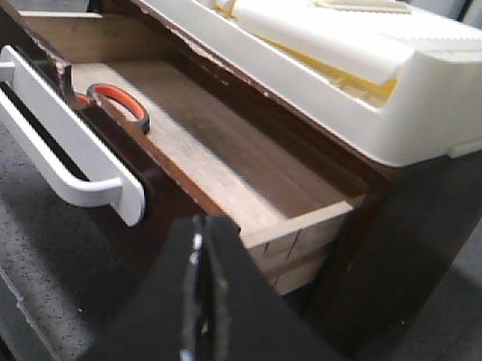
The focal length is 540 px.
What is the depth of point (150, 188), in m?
0.298
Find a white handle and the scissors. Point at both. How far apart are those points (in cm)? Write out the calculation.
White handle: pixel (113, 186), depth: about 30.6 cm
Scissors: pixel (140, 111), depth: about 46.6 cm
Offset across the image: about 4.1 cm
Depth offset = 46.6 - 30.6 = 16.0 cm
Distance = sqrt(offset across the image^2 + depth offset^2) = sqrt(4.1^2 + 16.0^2) = 16.5 cm
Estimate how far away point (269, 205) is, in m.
0.406
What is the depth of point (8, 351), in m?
0.451
